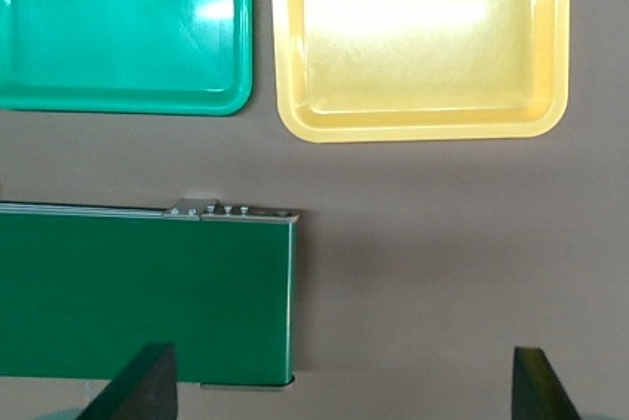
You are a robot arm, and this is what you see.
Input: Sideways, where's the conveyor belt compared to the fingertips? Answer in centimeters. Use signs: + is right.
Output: -24.0
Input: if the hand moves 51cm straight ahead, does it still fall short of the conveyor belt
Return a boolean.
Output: false
